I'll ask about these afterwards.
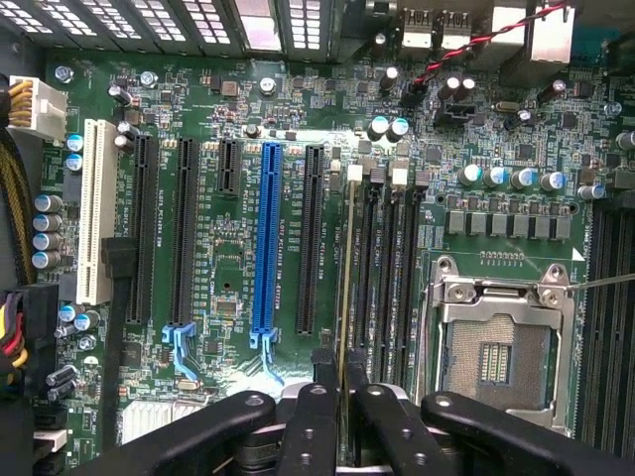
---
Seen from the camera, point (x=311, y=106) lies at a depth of 19 cm.
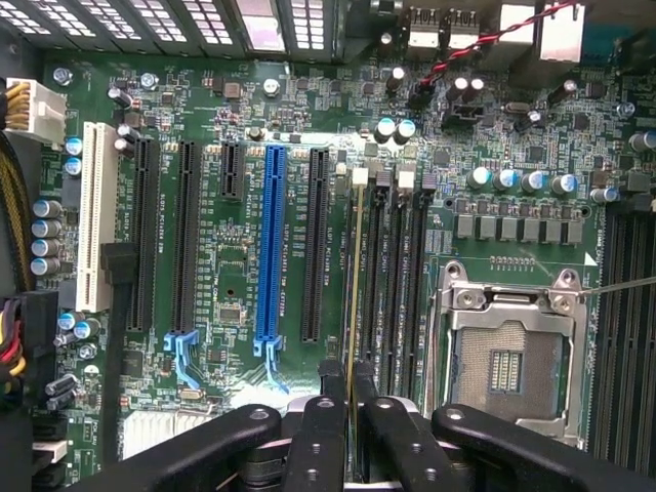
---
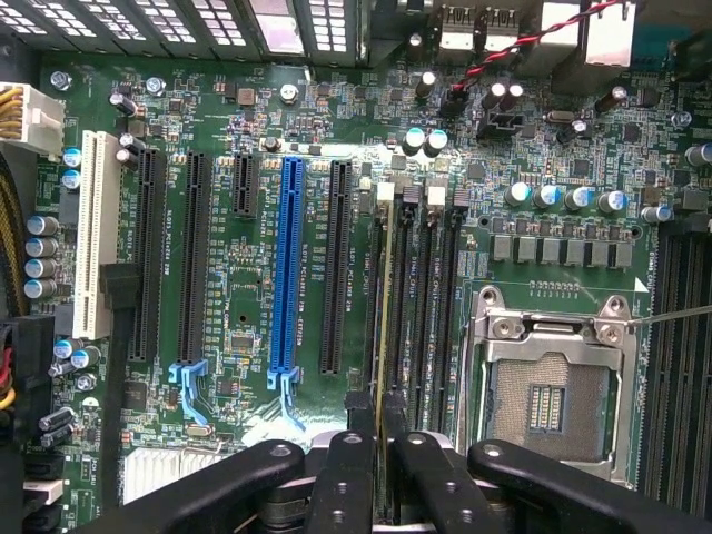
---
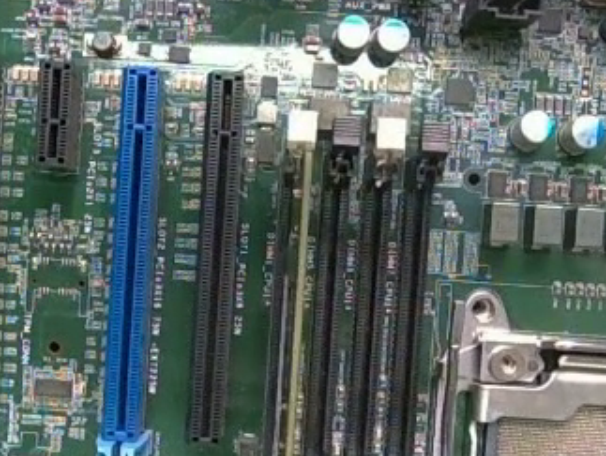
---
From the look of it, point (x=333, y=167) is 18 cm from the camera.
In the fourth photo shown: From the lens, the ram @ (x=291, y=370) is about 18 cm away.
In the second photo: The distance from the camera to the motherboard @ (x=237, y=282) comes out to 20 cm.
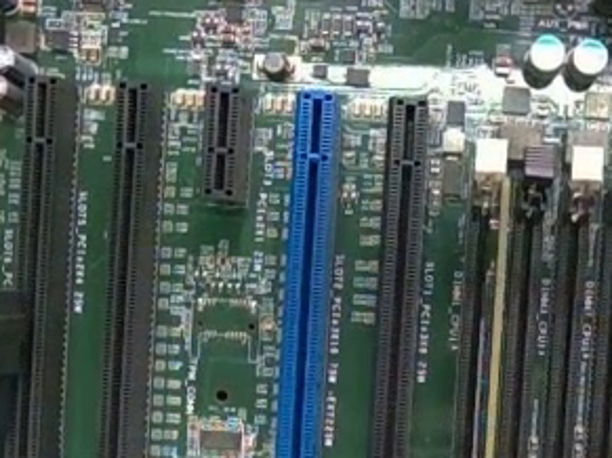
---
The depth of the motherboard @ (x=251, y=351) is 20 cm.
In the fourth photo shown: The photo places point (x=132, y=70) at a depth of 18 cm.
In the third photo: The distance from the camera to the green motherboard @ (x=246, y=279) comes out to 19 cm.
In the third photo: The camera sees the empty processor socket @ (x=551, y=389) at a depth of 19 cm.
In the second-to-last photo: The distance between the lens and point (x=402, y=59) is 19 cm.
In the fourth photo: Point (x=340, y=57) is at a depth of 19 cm.
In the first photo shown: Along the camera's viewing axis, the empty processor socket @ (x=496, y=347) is 19 cm out.
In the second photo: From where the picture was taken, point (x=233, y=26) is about 16 cm away.
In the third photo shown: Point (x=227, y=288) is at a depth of 19 cm.
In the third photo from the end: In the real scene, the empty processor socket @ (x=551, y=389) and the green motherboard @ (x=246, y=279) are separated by 14 cm, point to point.
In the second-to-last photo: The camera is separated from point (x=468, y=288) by 19 cm.
